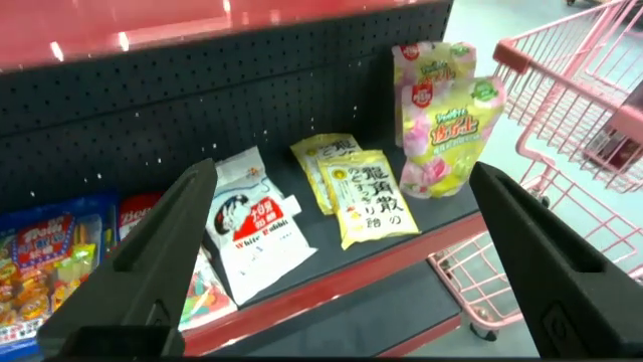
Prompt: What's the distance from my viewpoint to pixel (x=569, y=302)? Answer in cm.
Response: 7.6 centimeters.

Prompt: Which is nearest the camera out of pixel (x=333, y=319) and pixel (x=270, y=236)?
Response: Pixel (x=270, y=236).

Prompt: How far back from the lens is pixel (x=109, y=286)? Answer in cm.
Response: 7.3 centimeters.

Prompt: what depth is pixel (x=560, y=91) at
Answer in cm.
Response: 52.3 centimeters.

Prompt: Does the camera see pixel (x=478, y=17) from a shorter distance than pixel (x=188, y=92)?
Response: Nope.

